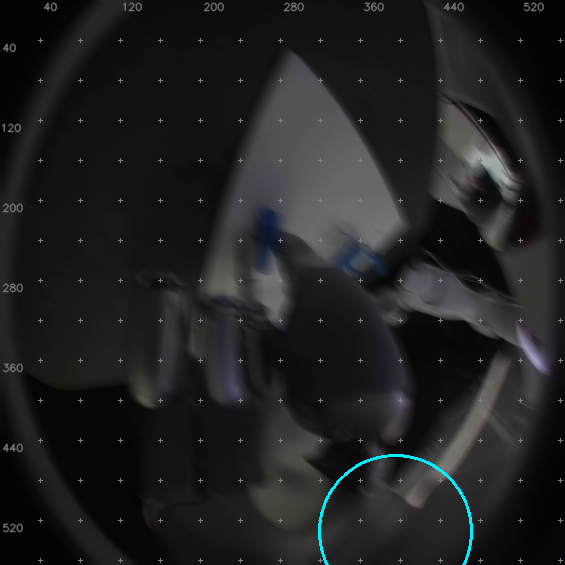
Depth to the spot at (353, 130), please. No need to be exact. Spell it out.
Eight centimetres
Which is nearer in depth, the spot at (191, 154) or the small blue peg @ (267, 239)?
The spot at (191, 154)
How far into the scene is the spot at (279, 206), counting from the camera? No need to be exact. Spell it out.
Eleven centimetres
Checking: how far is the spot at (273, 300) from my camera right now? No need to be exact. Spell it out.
Twenty-three centimetres
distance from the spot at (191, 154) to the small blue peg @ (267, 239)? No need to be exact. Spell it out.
Seven centimetres
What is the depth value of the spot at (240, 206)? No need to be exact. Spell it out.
Ten centimetres
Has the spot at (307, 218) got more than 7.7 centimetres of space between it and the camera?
Yep
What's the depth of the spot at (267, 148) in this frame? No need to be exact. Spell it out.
Eight centimetres
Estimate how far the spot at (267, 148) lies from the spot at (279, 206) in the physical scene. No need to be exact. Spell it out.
Four centimetres
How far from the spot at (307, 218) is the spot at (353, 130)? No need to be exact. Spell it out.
Seven centimetres
